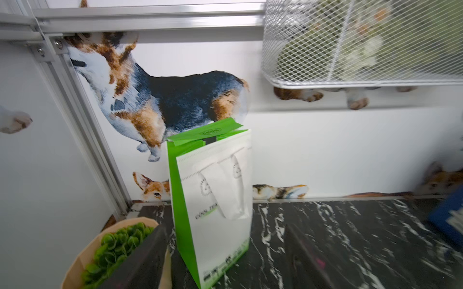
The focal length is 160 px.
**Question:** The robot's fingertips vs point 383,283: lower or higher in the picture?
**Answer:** higher

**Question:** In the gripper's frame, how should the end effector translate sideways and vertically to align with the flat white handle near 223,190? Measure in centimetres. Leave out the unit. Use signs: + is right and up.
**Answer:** [-0.4, -6.6]

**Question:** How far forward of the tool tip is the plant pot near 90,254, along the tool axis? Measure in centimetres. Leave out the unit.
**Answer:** 8.7

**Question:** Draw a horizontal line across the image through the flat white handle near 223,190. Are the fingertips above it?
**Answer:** no

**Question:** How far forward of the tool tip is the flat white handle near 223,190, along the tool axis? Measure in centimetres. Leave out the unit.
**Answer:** 10.3

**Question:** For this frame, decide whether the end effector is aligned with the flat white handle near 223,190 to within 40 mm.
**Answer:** no

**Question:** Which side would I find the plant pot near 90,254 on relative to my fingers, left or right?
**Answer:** left

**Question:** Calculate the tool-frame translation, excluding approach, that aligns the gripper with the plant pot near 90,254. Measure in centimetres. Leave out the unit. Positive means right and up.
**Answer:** [-21.2, -17.2]

